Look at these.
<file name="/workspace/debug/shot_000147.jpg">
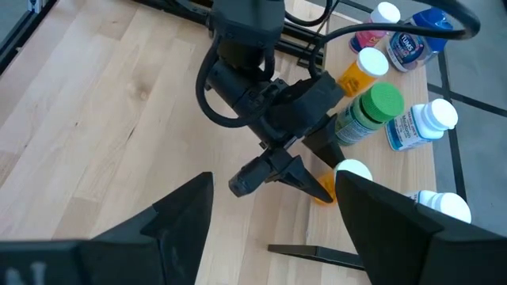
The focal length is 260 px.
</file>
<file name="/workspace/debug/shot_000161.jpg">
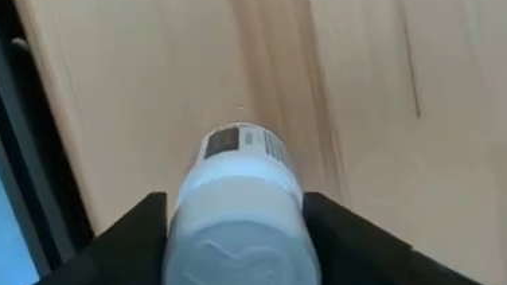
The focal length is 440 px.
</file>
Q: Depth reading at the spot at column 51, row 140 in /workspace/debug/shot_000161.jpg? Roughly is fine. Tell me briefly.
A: It's about 15cm away.
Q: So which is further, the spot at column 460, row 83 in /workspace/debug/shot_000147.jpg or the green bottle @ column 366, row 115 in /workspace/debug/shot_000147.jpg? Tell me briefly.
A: The spot at column 460, row 83 in /workspace/debug/shot_000147.jpg is the farther one.
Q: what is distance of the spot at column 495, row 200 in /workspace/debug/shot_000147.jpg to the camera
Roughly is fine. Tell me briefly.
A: Around 140cm.
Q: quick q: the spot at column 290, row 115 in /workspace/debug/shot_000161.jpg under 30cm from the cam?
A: Yes.
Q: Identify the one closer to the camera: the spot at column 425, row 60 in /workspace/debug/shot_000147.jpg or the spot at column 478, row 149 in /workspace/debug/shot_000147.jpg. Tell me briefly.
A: The spot at column 425, row 60 in /workspace/debug/shot_000147.jpg sits closer.
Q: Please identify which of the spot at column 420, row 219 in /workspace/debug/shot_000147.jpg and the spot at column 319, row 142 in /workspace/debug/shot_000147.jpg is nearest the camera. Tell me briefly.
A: Closer: the spot at column 420, row 219 in /workspace/debug/shot_000147.jpg
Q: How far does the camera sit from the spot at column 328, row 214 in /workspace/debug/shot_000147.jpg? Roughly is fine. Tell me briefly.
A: About 32cm.
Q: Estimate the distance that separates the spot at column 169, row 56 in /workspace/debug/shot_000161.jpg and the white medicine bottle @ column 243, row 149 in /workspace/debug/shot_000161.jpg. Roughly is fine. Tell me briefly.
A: Straight line: 5cm.
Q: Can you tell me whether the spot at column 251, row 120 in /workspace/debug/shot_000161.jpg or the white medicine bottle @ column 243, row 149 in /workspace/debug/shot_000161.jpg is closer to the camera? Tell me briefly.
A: The white medicine bottle @ column 243, row 149 in /workspace/debug/shot_000161.jpg is nearer the lens.
